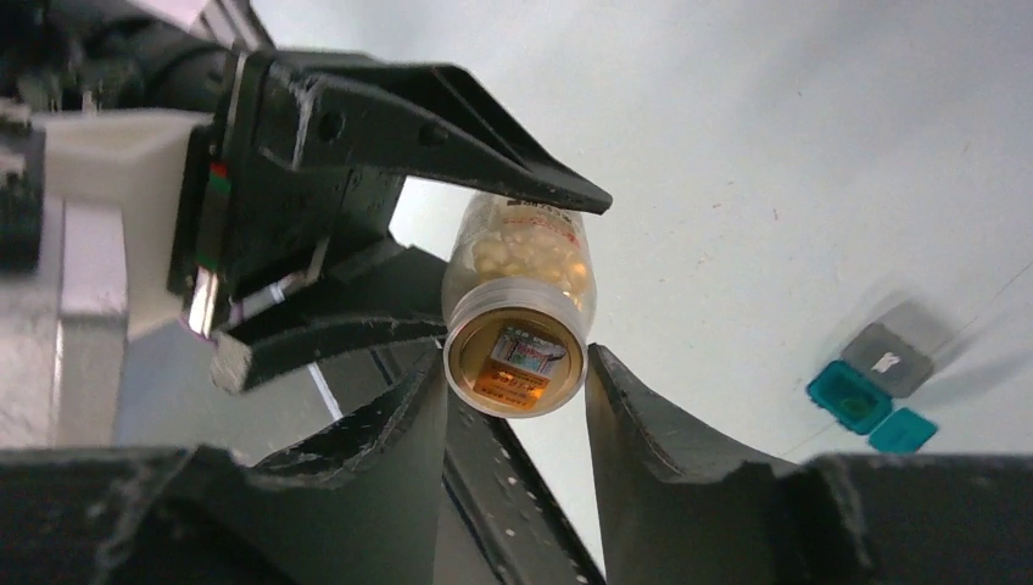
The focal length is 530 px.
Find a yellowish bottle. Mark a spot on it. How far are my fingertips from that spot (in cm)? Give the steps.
Where the fingertips would meet: pixel (519, 355), depth ≈ 14.9 cm
Yellowish bottle: pixel (518, 287), depth ≈ 14.0 cm
Forward = object depth − fingertip depth = 14.0 − 14.9 = -0.9 cm
Right of the fingertips ≈ 0.0 cm
Down from the fingertips ≈ -1.9 cm
Total distance = √(forward² + right² + down²) = √((-0.9)² + 0.0² + (-1.9)²) = 2.1 cm
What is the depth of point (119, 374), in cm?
9.5
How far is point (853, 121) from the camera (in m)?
0.328
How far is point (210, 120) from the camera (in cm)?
12.4
